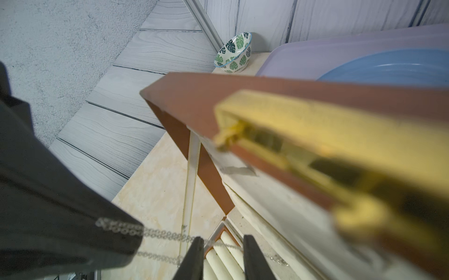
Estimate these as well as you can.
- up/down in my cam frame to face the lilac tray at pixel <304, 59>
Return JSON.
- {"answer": "up"}
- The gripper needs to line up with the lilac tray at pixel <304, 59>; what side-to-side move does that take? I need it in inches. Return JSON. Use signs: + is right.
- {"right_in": 6.8}
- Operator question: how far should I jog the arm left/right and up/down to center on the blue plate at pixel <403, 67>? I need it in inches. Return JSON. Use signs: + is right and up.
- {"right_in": 9.4, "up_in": 3.4}
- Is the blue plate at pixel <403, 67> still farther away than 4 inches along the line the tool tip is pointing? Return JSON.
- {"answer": true}
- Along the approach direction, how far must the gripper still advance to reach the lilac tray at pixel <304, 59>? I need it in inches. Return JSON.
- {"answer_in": 12.4}
